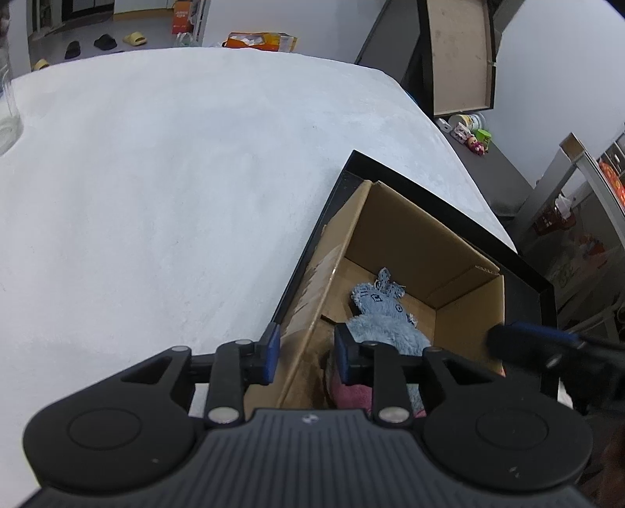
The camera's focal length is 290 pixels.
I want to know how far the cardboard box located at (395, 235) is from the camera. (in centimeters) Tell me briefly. Estimated at 24.2 cm.
